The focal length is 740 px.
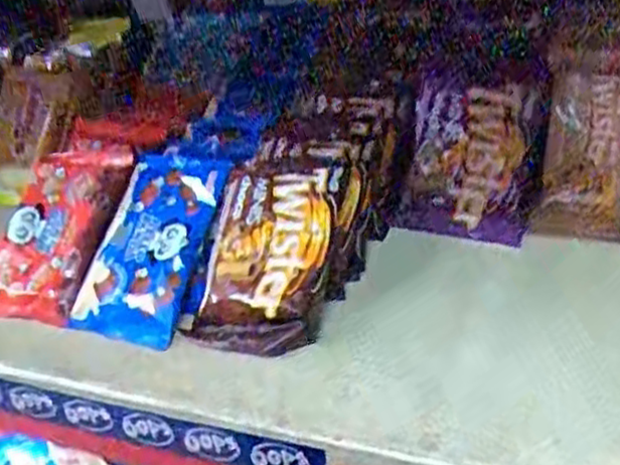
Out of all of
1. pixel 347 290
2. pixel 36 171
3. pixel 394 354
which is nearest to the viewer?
pixel 394 354

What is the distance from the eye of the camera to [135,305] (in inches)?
21.25

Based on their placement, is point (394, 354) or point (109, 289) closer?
point (394, 354)

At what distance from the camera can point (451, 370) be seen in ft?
1.509

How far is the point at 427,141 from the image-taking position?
0.578 m

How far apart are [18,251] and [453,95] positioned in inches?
14.25

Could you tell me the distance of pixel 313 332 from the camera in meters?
0.500

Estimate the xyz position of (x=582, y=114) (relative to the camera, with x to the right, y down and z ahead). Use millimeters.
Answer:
(203, -88, 543)

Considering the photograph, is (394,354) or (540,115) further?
(540,115)

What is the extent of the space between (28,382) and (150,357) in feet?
0.275

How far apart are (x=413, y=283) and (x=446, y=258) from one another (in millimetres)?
37

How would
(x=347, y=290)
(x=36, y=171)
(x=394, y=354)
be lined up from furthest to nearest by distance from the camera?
(x=36, y=171), (x=347, y=290), (x=394, y=354)

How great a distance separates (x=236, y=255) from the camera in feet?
1.693

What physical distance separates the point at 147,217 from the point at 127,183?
0.052m

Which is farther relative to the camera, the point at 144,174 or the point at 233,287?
the point at 144,174

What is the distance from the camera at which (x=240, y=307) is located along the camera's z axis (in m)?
0.504

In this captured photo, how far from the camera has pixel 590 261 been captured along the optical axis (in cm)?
52.4

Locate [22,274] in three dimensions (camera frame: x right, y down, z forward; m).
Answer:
(-0.220, 0.032, 0.576)

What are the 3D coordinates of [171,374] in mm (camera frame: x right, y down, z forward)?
(-92, 94, 495)

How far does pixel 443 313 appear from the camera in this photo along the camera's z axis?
50.0 centimetres

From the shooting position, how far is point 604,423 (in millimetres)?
417

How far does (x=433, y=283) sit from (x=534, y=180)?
0.114m

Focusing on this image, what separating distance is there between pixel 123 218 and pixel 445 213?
0.244 metres
